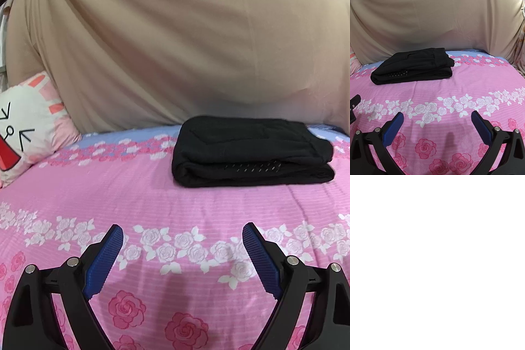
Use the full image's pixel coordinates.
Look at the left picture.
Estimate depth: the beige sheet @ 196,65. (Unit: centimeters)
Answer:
~34.3 centimeters
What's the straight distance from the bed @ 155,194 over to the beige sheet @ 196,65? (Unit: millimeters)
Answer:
~317 millimeters
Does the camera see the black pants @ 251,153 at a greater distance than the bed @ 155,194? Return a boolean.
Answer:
False
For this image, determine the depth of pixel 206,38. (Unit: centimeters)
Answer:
~28.7 centimeters
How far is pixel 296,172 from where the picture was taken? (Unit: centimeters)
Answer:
~22.2 centimeters
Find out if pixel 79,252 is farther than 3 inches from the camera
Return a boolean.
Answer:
True
